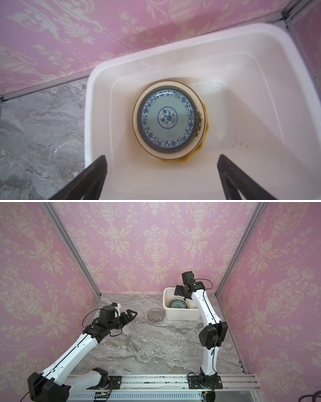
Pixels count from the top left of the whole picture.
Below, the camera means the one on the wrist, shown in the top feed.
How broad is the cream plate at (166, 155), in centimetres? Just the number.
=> 18.4
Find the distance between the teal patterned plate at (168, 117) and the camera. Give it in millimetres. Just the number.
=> 295
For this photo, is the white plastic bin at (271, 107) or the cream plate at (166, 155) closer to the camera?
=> white plastic bin
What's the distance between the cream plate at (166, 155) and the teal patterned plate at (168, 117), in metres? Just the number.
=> 0.083
